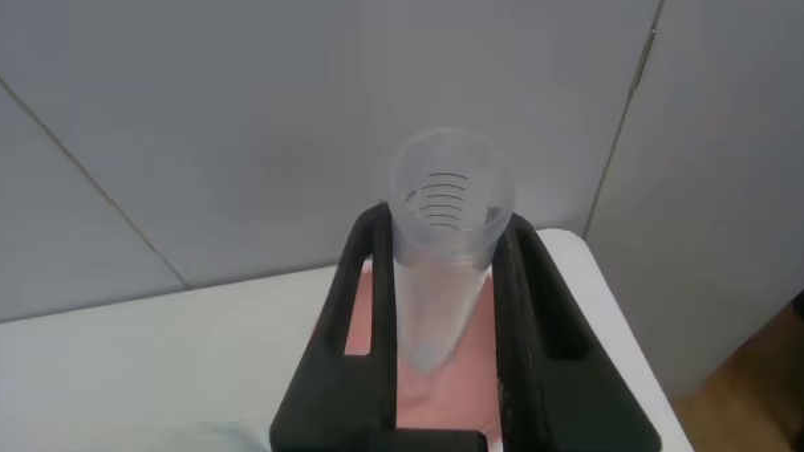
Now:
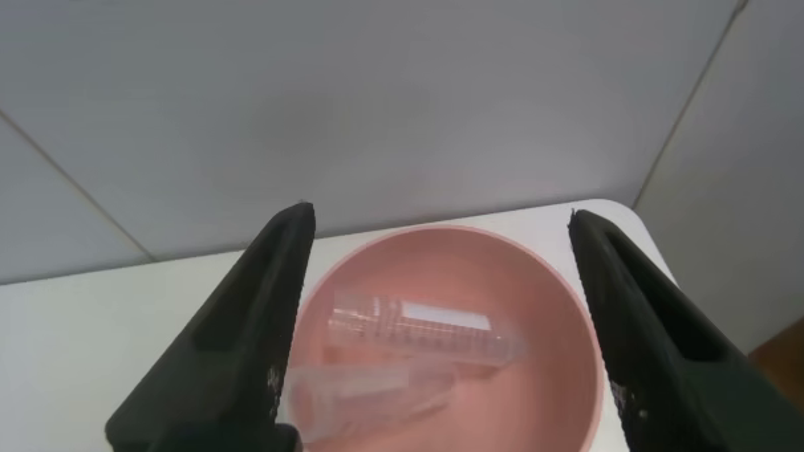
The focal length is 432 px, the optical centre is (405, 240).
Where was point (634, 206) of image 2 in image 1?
[584, 235]
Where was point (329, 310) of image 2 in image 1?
hidden
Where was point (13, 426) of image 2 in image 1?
[82, 424]
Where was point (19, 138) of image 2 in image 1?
[97, 199]
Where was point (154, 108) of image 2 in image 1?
[199, 173]
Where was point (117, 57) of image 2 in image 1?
[176, 141]
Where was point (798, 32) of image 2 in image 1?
[675, 104]
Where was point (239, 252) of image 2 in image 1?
[257, 281]
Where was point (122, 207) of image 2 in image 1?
[166, 247]
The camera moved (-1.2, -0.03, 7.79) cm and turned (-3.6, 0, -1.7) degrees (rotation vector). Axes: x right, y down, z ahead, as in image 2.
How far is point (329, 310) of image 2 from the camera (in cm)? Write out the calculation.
Match in image 1: hidden, so can't triangulate
Depth ~ 23.0 cm
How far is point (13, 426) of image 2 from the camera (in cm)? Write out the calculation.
Match in image 1: (82, 424)
Lens distortion: small
Corrected for the turn = (82, 424) rotated by (3.6, 0, 1.7) degrees = (85, 383)
Parallax in x = 85 - 13 = 72 px
Pixels from centre = 85 - 405 = -320 px
Depth = (focal length * move right - pixels from centre * move ahead) / parallax = (432 * (-1.2) - (-320) * 7.79) / 72 = (-518.4 - (-2492.8)) / 72 = 1974.4 / 72 = 27.4 cm
